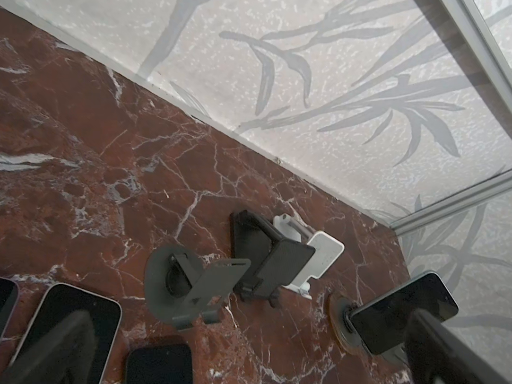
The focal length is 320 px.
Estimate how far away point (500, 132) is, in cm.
68.2
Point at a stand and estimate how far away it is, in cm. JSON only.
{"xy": [193, 294], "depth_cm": 31.5}
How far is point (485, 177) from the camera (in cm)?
80.3
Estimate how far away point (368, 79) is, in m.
0.56
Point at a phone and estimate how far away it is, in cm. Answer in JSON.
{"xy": [379, 320], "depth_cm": 48.7}
